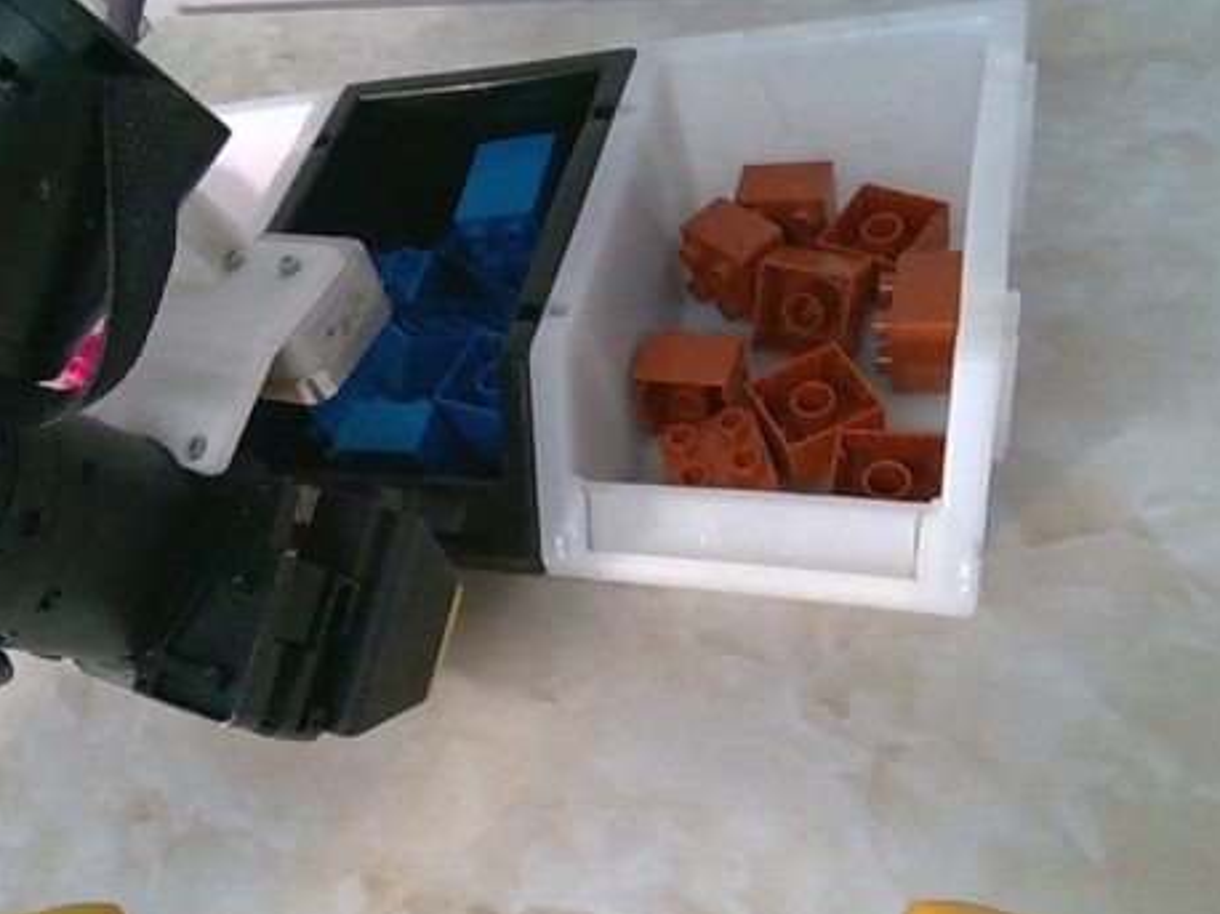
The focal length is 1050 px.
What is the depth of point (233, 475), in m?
0.25
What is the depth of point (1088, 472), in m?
0.31
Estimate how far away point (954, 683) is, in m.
0.29
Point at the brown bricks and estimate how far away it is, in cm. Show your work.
Location: (800, 334)
Edge pixels: (754, 294), (868, 307)
Size in pixels = √((868 - 754)² + (307 - 294)²) = 115 px
Physical size ≈ 3.7 cm
Depth = focal length × physical size / size in pixels = 1050 × 3.7 / 115 = 33.8 cm
